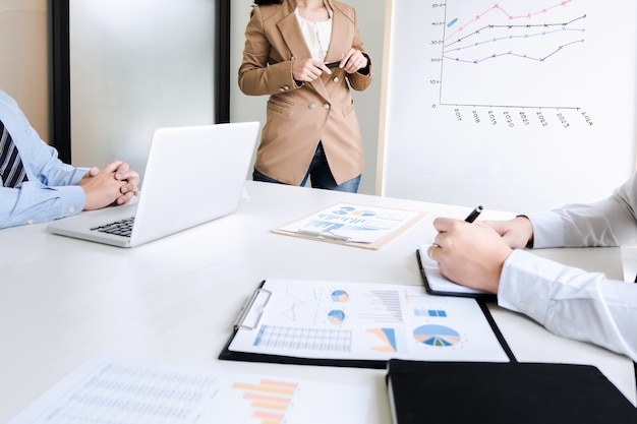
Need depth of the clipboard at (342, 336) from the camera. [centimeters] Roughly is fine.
Roughly 110 cm from the viewpoint.
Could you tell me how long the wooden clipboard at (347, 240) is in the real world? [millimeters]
264 mm or so.
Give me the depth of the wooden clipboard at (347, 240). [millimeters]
1484 mm.
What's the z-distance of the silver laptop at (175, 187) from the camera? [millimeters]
Roughly 1446 mm from the viewpoint.
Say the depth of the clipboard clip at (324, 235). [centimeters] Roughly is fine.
I'd say 151 cm.
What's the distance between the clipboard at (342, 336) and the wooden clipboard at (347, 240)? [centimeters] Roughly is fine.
Best guess: 40 cm.
